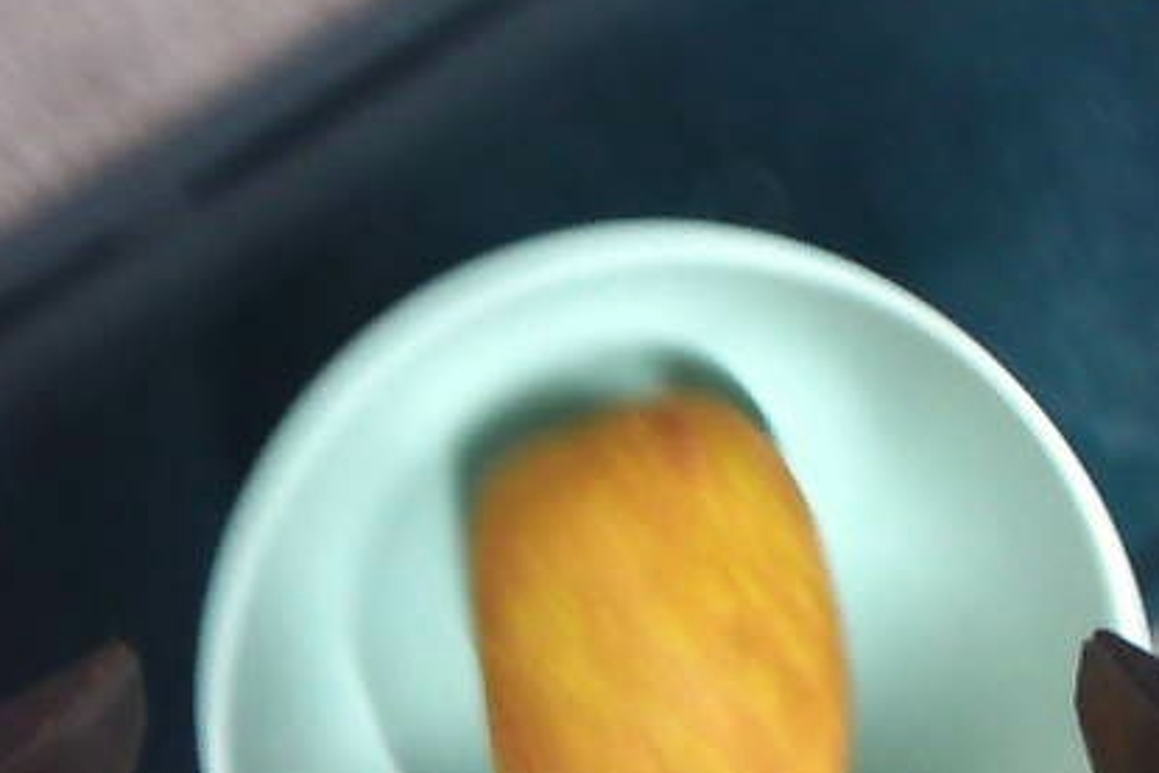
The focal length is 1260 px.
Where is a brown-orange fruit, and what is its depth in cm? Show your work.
Pixel: (660, 648)
Edge pixels: (484, 677), (840, 625)
Apparent size = sqrt((840 - 484)^2 + (677 - 625)^2) = 360 px
True size: about 5.4 cm
Distance from the camera = focal length * true size / apparent size = 1260 * 5.4 / 360 = 18.9 cm
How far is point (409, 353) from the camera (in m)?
0.17
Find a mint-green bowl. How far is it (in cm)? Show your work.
Pixel: (970, 470)
Edge pixels: (205, 629), (1146, 629)
Apparent size = 1146 - 205 = 941 px
True size: about 12.7 cm
Distance from the camera = focal length * true size / apparent size = 1260 * 12.7 / 941 = 17.0 cm
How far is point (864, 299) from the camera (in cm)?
17.4
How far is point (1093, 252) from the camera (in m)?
0.23
